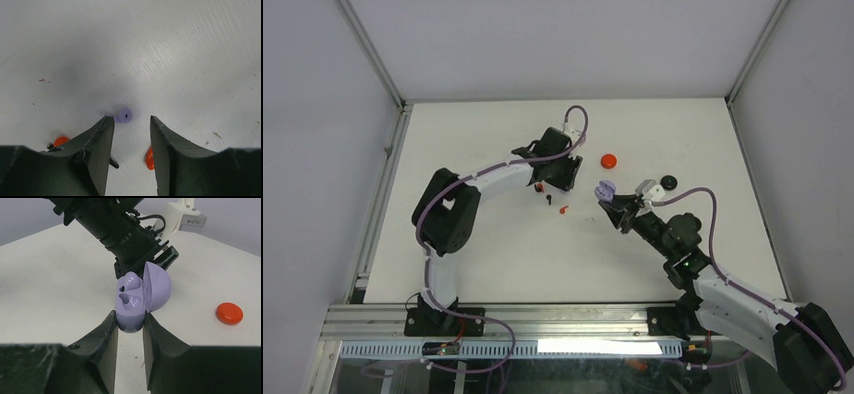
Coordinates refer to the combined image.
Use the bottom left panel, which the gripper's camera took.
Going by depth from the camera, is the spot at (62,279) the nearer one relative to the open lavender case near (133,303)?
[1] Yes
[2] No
2
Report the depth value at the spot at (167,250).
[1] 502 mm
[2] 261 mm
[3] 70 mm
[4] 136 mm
2
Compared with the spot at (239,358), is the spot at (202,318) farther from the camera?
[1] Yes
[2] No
1
